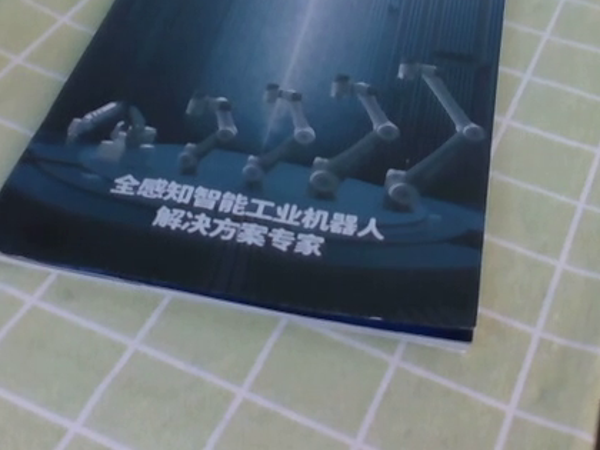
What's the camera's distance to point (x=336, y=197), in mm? 397 millimetres
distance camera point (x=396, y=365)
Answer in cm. 35 centimetres
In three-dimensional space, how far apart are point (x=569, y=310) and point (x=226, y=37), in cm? 23 centimetres
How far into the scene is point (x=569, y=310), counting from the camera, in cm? 37 centimetres
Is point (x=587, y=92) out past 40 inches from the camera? no
